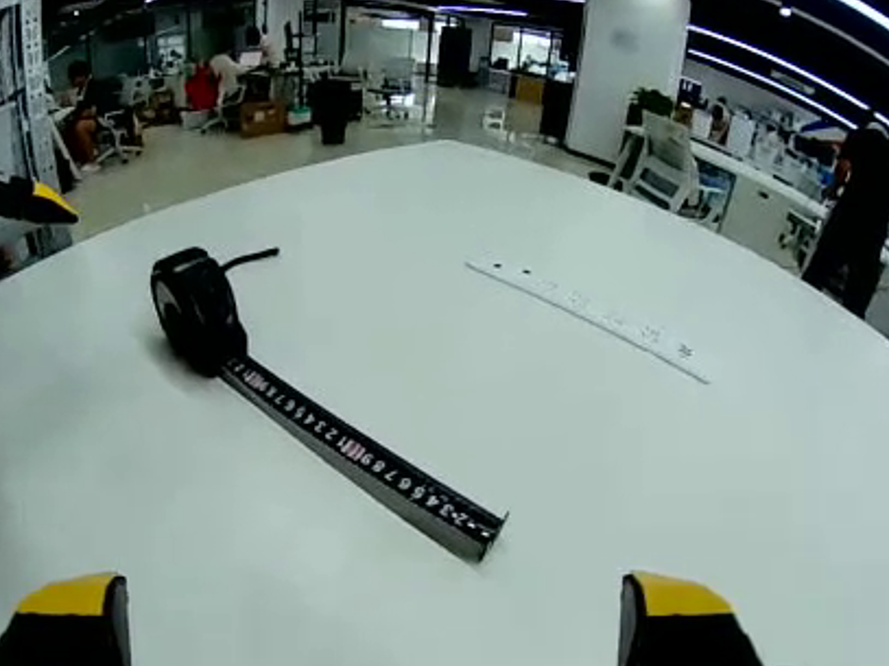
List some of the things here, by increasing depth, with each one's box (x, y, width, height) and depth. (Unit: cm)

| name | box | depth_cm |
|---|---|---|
| black tape measure | [151, 249, 354, 312] | 31.3 |
| white ruler | [467, 260, 243, 124] | 41.3 |
| white office chair | [625, 114, 76, 100] | 222.6 |
| green potted plant | [627, 87, 48, 40] | 264.0 |
| white office chair | [96, 107, 46, 57] | 358.1 |
| black trash bin | [308, 74, 44, 72] | 408.9 |
| cardboard box | [240, 100, 46, 38] | 422.7 |
| white office chair | [199, 83, 46, 50] | 432.6 |
| white office chair | [371, 59, 44, 61] | 499.4 |

